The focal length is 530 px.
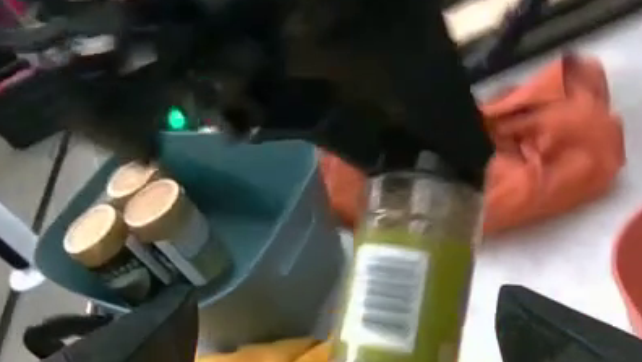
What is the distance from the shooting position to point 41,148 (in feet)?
11.231

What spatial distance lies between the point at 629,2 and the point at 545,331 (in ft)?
2.064

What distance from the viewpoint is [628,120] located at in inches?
19.38

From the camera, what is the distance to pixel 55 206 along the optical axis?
9.111 ft

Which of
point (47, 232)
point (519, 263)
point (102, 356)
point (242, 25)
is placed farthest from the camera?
point (47, 232)

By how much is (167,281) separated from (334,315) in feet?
0.622

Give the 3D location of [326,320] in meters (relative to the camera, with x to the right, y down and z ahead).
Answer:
(0.005, 0.123, 0.457)

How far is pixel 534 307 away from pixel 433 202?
1.96 inches

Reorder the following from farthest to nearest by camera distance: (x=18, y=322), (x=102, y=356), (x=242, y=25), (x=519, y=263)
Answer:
1. (x=18, y=322)
2. (x=519, y=263)
3. (x=242, y=25)
4. (x=102, y=356)

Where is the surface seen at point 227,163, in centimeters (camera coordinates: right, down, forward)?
(-9.5, -1.7, 53.5)

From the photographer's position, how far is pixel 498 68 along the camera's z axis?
602 mm

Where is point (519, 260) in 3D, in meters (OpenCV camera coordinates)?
(0.162, 0.065, 0.429)

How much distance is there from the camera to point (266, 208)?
55.4 cm

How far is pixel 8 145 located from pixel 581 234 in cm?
404.0

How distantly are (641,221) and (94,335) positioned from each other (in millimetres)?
289

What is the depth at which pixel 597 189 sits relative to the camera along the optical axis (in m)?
0.433

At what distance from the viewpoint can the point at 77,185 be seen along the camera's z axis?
2.854m

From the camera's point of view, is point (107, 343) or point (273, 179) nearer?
point (107, 343)

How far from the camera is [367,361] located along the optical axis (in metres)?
0.130

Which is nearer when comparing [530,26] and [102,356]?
[102,356]

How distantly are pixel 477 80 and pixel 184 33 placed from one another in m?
0.515

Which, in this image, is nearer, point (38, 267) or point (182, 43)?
point (182, 43)

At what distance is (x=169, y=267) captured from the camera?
0.521 metres
